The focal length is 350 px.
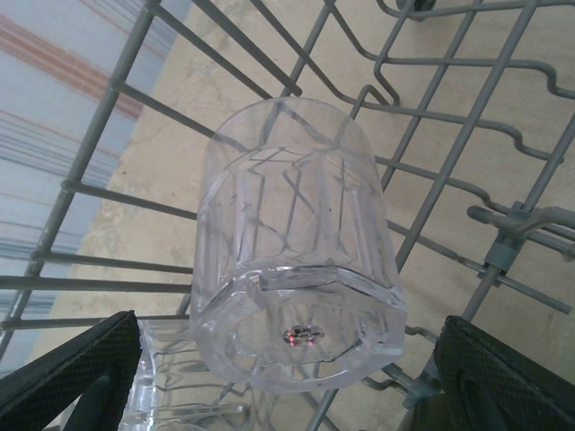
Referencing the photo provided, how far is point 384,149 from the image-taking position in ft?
0.783

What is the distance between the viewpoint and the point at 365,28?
0.269 m

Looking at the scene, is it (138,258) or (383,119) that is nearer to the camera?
(383,119)

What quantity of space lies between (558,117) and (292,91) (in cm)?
14.3

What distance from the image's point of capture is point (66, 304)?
412 mm

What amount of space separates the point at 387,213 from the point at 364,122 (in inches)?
2.74

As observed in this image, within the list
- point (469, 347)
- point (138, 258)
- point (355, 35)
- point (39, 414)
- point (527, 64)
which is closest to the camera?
point (39, 414)

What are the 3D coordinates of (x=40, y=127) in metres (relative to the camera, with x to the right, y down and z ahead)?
(-0.279, -0.099, 0.400)

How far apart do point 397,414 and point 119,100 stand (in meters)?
0.456

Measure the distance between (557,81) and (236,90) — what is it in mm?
244

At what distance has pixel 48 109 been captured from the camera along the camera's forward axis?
399 mm

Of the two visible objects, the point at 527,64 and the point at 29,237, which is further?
the point at 29,237

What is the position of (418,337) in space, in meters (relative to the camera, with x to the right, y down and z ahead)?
(0.076, 0.070, 0.200)

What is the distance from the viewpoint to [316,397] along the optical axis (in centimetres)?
22.2

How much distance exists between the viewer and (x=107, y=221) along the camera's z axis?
40.2 cm

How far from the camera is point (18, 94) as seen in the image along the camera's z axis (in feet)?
1.228

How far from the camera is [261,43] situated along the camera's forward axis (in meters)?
0.329

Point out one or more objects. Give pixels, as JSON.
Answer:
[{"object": "faceted clear tumbler", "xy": [296, 260]}]
